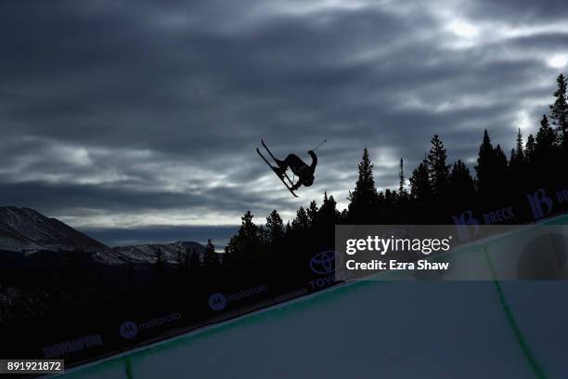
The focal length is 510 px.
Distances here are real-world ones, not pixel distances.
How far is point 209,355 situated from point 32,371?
4.67m

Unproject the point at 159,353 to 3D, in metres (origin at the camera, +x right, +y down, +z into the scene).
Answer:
(-1.96, 2.57, 8.05)

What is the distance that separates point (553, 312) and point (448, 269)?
1.76 meters

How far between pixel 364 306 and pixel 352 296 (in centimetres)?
25

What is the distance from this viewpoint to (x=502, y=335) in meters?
7.71

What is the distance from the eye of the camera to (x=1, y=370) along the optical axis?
77.1ft

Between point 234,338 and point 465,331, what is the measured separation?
3.59 m

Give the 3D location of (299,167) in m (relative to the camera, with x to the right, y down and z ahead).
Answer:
(0.42, -0.60, 14.25)

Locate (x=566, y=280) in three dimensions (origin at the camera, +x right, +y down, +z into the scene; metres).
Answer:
(4.91, 1.57, 8.92)

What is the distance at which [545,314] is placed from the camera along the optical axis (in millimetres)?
8047

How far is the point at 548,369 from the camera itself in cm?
723

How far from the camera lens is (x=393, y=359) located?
25.1 ft

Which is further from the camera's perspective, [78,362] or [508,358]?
[78,362]

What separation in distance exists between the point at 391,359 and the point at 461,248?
2.83 meters

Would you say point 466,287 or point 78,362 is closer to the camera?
point 466,287

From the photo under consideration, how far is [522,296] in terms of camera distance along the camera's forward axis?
826cm

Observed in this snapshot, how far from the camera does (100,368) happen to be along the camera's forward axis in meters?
7.77

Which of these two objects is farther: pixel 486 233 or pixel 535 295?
pixel 486 233

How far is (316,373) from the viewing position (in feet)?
25.2

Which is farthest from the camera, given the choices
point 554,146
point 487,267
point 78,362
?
point 554,146

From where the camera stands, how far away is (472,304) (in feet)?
27.0

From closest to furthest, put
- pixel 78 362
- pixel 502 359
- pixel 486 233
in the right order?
pixel 502 359 → pixel 78 362 → pixel 486 233

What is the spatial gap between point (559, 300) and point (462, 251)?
173 centimetres
